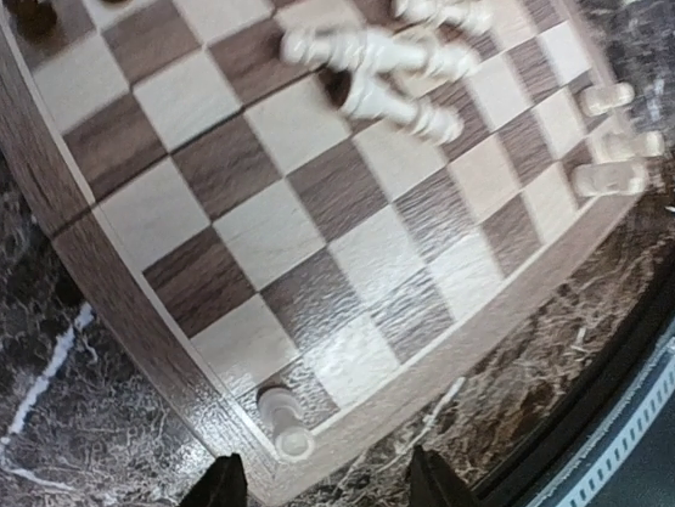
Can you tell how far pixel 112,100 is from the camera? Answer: around 0.127 metres
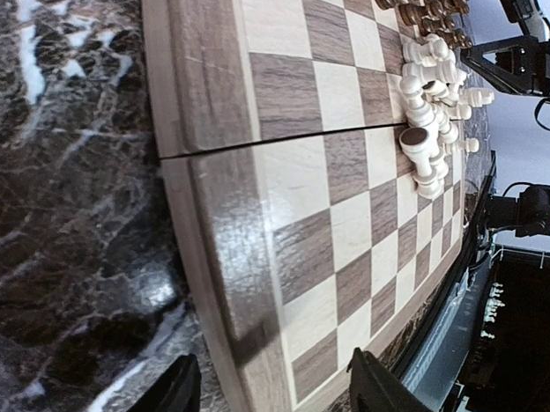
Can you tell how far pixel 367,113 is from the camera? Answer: around 0.135 metres
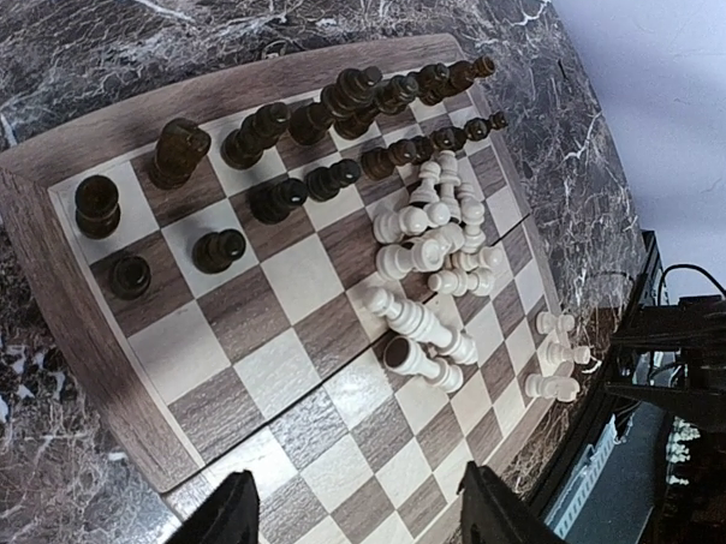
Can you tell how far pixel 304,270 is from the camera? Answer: around 0.176 metres
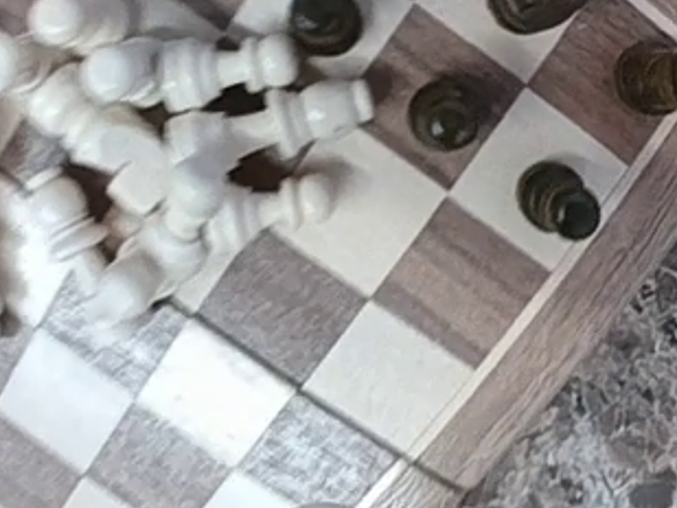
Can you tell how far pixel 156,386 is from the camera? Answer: around 0.181 metres
